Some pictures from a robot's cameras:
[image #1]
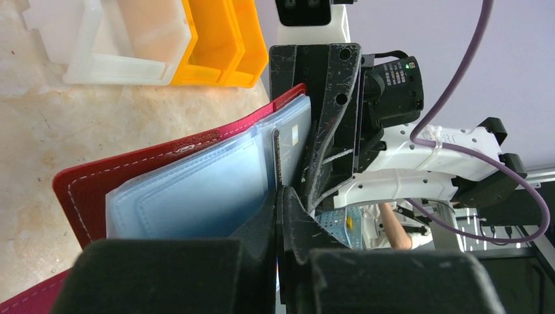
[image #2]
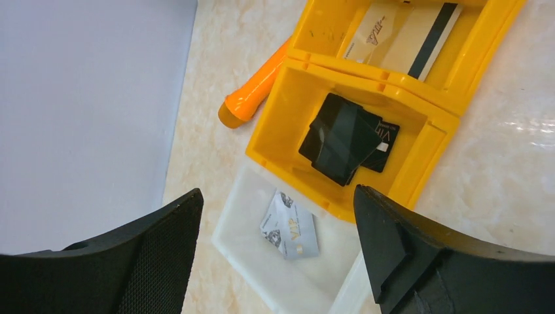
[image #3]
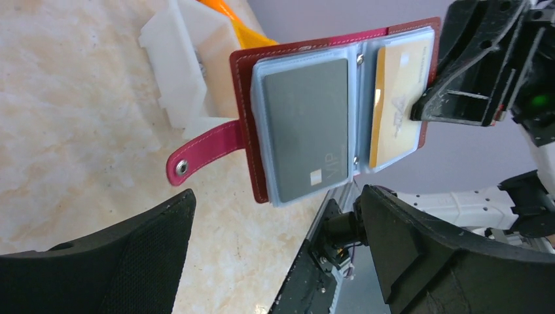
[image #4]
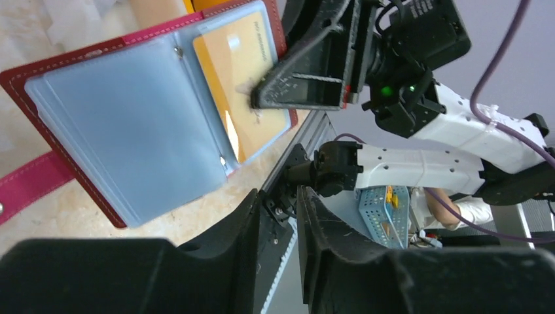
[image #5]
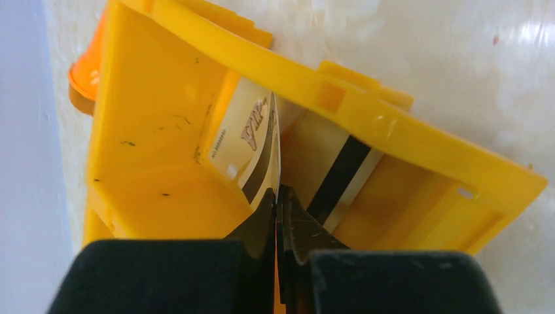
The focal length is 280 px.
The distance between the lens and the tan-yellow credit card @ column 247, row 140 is 182 millimetres.
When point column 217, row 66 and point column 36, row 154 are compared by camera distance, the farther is point column 36, row 154.
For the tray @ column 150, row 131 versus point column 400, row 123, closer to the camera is point column 400, row 123.
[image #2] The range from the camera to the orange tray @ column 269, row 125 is 328 millimetres.
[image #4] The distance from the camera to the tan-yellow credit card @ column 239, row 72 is 176 millimetres.
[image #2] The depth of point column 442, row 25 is 283 millimetres.
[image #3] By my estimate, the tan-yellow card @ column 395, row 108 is 196 millimetres from the camera.
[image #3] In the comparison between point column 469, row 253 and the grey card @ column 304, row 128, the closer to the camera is point column 469, row 253.
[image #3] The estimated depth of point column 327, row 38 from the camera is 157 millimetres.
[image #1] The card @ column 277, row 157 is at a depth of 146 millimetres.
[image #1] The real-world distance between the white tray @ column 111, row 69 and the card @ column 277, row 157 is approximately 208 millimetres.
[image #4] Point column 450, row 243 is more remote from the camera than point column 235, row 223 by 3526 millimetres.
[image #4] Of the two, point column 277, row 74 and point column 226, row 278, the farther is point column 277, row 74.
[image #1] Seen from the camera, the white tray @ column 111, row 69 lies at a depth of 259 millimetres.
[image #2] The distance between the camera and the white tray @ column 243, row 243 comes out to 361 millimetres.
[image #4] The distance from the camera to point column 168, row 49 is 146 millimetres.
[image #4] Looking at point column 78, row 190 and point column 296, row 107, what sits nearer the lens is point column 296, row 107.
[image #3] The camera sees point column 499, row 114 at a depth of 241 millimetres.
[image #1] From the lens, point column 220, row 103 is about 498 millimetres away.
